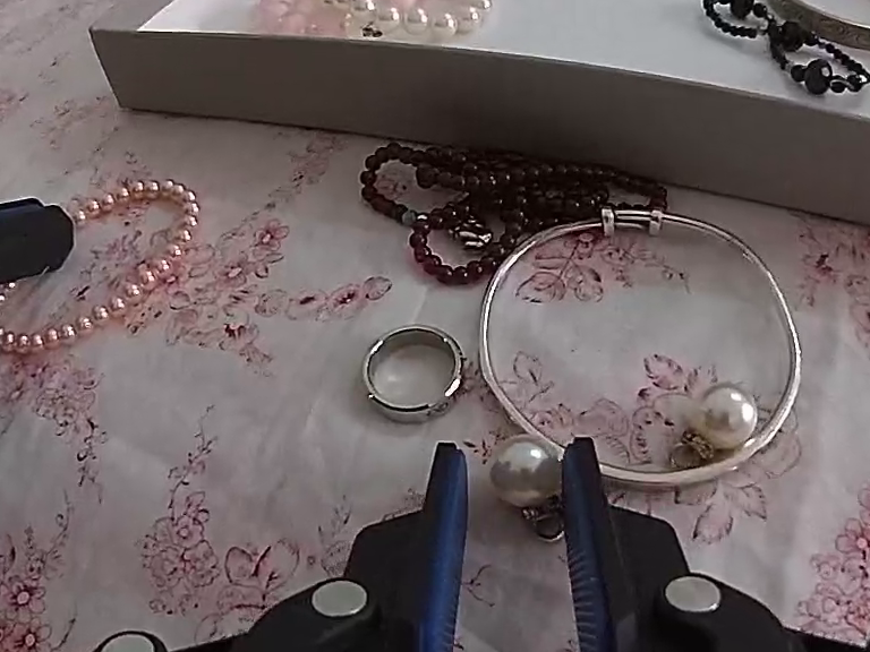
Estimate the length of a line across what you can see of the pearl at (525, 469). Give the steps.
Physical span ≈ 1.3 cm
Edge pixels: (525, 436), (525, 507)
Apparent span = 507 - 436 = 71 px
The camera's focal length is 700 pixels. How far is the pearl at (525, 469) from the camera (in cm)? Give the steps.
Distance from the camera = focal length × physical span / apparent span = 700 × 1.3 / 71 = 12.8 cm
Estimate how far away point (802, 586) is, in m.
0.113
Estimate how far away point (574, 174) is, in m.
0.175
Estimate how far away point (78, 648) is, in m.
0.106
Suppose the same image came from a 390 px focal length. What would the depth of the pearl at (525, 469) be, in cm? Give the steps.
Distance from the camera = focal length × physical span / apparent span = 390 × 1.3 / 71 = 7.1 cm
